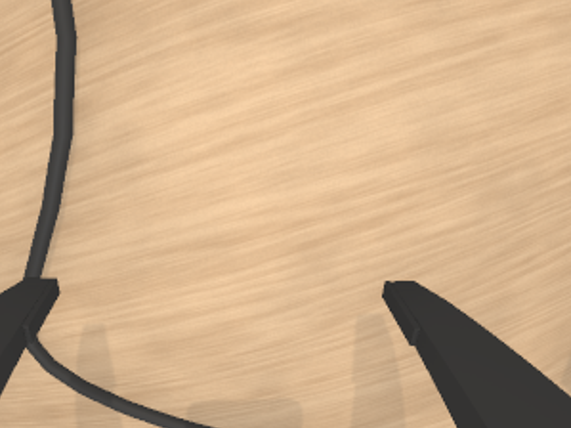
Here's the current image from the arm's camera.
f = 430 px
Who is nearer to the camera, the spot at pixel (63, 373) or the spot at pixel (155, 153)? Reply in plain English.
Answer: The spot at pixel (155, 153) is closer to the camera.
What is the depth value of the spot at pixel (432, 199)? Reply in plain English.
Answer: It's about 13.1 cm away.
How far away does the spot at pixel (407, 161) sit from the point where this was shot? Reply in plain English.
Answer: The depth is 12.7 cm.
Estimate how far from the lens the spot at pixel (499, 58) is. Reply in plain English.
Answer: Roughly 11.7 cm.
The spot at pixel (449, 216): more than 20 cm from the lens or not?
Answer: no
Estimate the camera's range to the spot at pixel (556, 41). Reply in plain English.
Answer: 11.5 cm from the camera.
